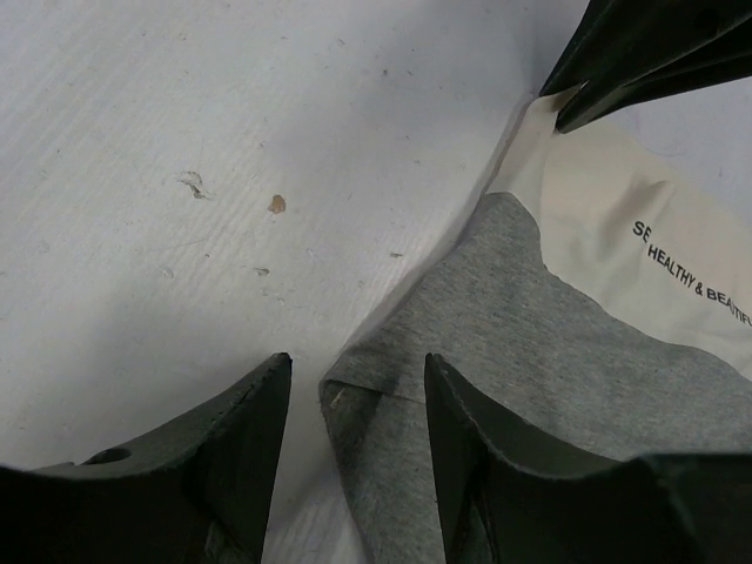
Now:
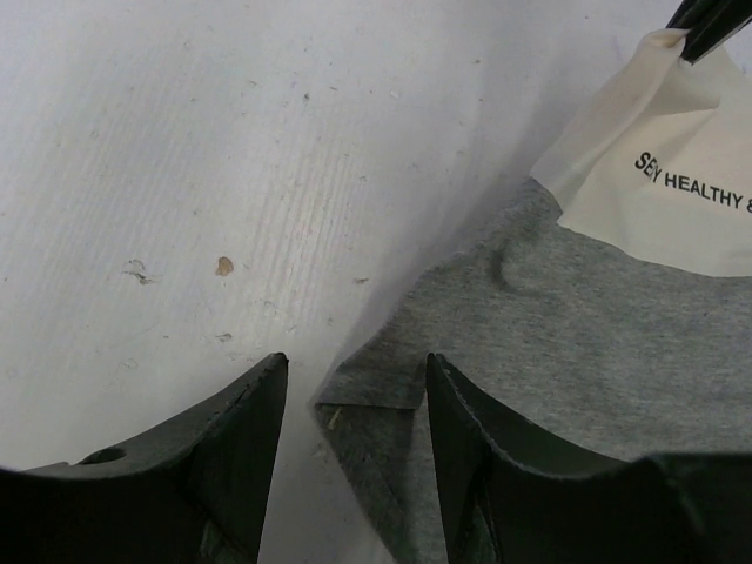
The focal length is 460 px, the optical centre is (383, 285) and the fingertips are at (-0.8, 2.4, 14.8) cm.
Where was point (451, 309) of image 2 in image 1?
[455, 313]
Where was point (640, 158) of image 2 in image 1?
[635, 225]
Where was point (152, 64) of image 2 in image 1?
out of view
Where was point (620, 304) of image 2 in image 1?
[595, 348]
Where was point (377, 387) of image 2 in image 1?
[382, 372]
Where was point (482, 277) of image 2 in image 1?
[488, 293]
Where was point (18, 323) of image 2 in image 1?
[60, 199]
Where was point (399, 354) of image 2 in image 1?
[407, 341]
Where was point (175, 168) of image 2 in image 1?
[252, 96]
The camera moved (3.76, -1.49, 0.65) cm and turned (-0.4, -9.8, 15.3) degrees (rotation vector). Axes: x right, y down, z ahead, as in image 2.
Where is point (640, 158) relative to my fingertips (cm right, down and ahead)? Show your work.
Match in image 1: (635, 225)
Lens distortion: small
Without the rotation = (635, 225) rotated by (0.4, 9.8, -15.3) degrees = (719, 131)
Parallax in x = 719 - 640 = 79 px
Pixels from centre = 719 - 383 = 336 px
Depth = (focal length * move right - pixels from centre * move ahead) / parallax = (460 * 3.76 - 336 * 0.65) / 79 = (1729.6 - 218.4) / 79 = 1511.2 / 79 = 19.1 cm
Right of the camera ≈ 10.8 cm
Down from the camera ≈ -5.4 cm
Offset = (right, down, depth) - fingertips = (10.8, -5.4, 19.1) - (-0.8, 2.4, 14.8) = (11.6, -7.8, 4.3) cm
Between the fingers? no
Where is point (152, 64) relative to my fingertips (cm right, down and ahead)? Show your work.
Match in image 1: out of view, so can't triangulate
Estimated depth ≈ 15.9 cm
Right of the camera ≈ -8.1 cm
Down from the camera ≈ -7.8 cm
Offset = (right, down, depth) - fingertips = (-8.1, -7.8, 15.9) - (-0.8, 2.4, 14.8) = (-7.3, -10.2, 1.1) cm
Between the fingers? no
